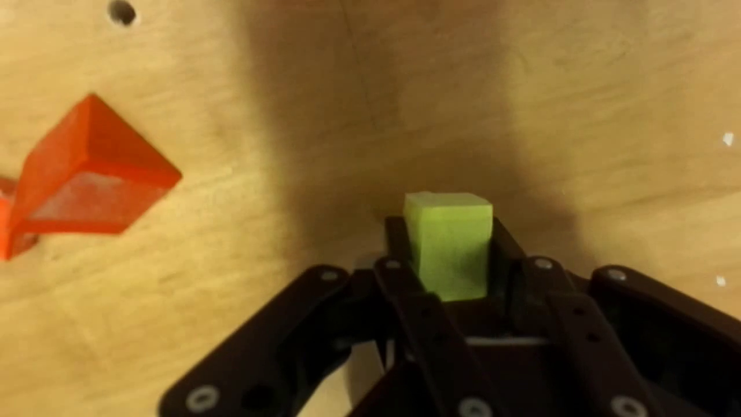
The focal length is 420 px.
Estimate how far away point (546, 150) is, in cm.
18.9
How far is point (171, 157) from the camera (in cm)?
17.6
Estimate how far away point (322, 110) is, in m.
0.17
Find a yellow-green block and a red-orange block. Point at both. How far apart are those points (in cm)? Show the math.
Yellow-green block: at (448, 219), depth ≈ 14.8 cm
Red-orange block: at (96, 175), depth ≈ 14.1 cm
Gap in the image plane ≈ 11.9 cm
Depth gap = 14.8 - 14.1 = 0.7 cm
Straight-line distance = √(gap in the image plane² + depth gap²) = √(11.9² + 0.7²) = 11.9 cm
